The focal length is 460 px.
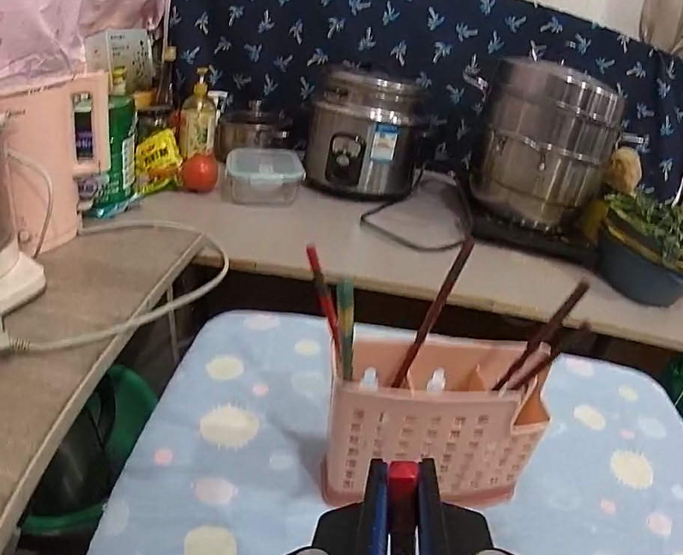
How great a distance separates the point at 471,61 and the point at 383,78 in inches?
12.64

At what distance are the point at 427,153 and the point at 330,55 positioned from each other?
37.2 cm

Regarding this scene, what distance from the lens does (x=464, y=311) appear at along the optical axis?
70.8 cm

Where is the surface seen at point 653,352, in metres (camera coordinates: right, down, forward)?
(0.656, 0.138, 0.803)

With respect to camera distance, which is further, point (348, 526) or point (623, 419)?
point (623, 419)

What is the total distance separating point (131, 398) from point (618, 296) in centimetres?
90.4

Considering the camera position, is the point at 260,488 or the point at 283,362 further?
the point at 283,362

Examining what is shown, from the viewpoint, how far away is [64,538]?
450mm

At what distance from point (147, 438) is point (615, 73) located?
1277 millimetres

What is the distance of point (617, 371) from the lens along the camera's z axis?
597 millimetres

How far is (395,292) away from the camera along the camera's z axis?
67.7 cm

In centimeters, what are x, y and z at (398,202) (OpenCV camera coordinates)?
(12.1, -16.4, 98.7)

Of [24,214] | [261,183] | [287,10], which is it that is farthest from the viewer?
[287,10]

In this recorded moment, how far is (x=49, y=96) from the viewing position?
0.502 meters

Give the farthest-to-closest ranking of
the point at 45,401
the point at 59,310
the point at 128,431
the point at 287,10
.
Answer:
the point at 287,10, the point at 128,431, the point at 59,310, the point at 45,401

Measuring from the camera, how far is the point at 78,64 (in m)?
0.816

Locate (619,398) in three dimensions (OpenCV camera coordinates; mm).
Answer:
(385, 159, 539)

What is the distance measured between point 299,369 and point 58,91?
51.1 cm

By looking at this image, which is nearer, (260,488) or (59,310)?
(260,488)

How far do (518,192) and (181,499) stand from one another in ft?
2.480

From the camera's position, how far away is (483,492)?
1.226ft

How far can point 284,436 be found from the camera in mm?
442

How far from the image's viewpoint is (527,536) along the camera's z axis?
34.6cm
